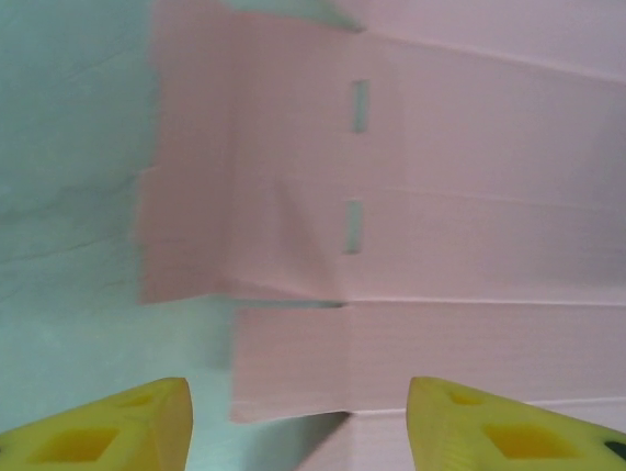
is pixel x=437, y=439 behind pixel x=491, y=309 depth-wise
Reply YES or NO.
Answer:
NO
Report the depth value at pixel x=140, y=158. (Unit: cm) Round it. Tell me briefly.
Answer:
The camera sees pixel x=140, y=158 at a depth of 14 centimeters.
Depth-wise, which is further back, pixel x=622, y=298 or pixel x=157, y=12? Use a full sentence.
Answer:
Between pixel x=622, y=298 and pixel x=157, y=12, the more distant from the lens is pixel x=622, y=298.
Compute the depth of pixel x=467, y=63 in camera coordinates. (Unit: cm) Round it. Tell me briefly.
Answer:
The depth at pixel x=467, y=63 is 18 centimeters.
